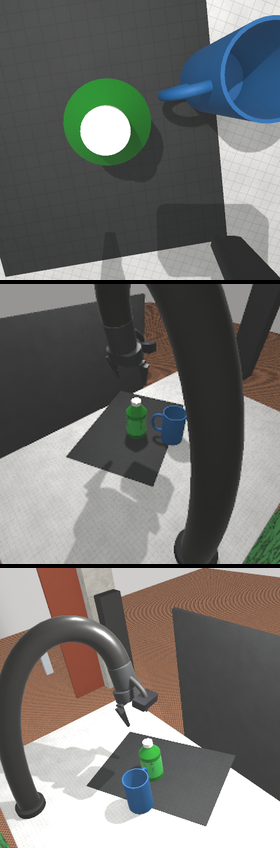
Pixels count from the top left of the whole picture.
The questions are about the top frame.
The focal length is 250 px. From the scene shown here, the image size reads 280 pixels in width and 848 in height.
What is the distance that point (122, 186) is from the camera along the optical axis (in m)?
0.296

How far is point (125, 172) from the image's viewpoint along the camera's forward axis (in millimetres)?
294

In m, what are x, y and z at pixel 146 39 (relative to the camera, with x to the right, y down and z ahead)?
(0.006, -0.110, 0.269)

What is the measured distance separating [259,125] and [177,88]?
0.156m

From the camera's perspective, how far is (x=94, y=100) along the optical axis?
165mm

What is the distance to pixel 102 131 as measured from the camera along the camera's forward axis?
0.146 metres

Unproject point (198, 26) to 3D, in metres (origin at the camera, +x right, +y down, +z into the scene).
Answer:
(0.064, -0.124, 0.272)

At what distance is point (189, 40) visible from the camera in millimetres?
274

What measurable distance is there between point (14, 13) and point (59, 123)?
12.3cm

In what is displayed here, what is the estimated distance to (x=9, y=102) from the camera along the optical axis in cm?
26.6

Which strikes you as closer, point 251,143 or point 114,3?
point 114,3

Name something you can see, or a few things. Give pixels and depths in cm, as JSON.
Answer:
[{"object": "mug", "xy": [251, 73], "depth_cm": 26.5}, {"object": "bottle", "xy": [107, 122], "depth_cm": 14.5}]

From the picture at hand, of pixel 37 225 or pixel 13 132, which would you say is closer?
pixel 13 132

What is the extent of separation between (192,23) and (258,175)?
7.78 inches

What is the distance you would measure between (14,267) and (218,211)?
0.876ft

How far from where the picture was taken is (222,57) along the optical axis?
0.570 ft

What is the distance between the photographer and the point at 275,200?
1.055 feet
